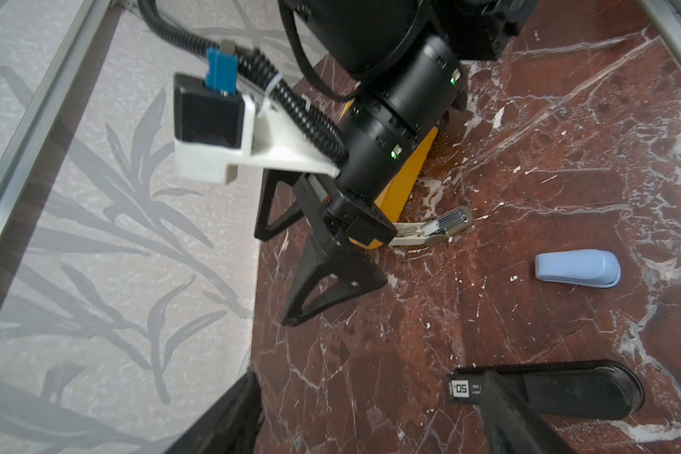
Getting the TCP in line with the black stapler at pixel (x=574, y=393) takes 14.7 cm to the right and 9.8 cm down.
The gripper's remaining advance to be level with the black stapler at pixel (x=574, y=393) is 6.3 cm.
